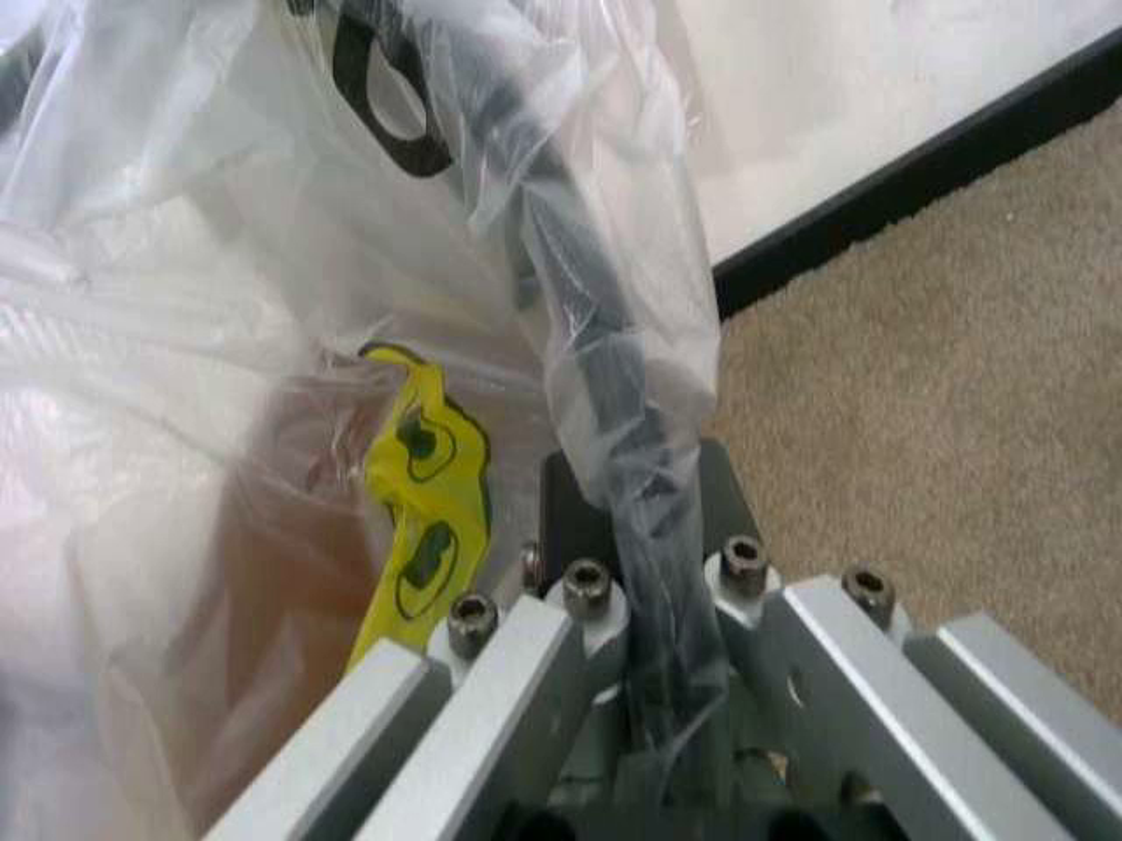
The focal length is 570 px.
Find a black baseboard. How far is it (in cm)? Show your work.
Pixel: (1080, 86)
Edge pixels: (909, 153), (935, 196)
Size in pixels = √((935 - 909)² + (196 - 153)²) = 50 px
True size ≈ 4.3 cm
Depth = focal length × true size / size in pixels = 570 × 4.3 / 50 = 49.0 cm
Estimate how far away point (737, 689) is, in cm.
8.8
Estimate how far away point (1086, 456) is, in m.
0.376
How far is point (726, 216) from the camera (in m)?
0.495
